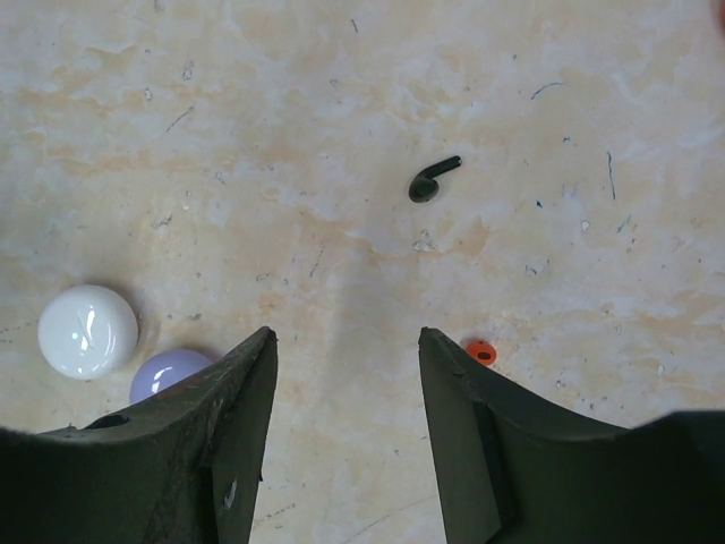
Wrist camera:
Can you tell if point x=502, y=76 is closer to the camera than point x=518, y=467?
no
How much distance separates the camera from point x=287, y=172? (Unit: millimeters) Tell me briefly.
234mm from the camera.
how far away is point x=83, y=113 from the camera in this shot
(Unit: millimeters) Tell me briefly.
239mm, roughly.
is point x=597, y=48 closer than 510mm to the camera
yes
Please report the distance between the lens and point x=31, y=113. (Unit: millimeters) Tell me briefly.
Looks like 241mm.
What's the camera depth reading for point x=330, y=243? (Unit: millimeters) Answer in a sentence.
I'd estimate 234mm.
How far is point x=83, y=113 to point x=287, y=172? (Unit: millimeters) Tell me briefly.
Best guess: 117mm.
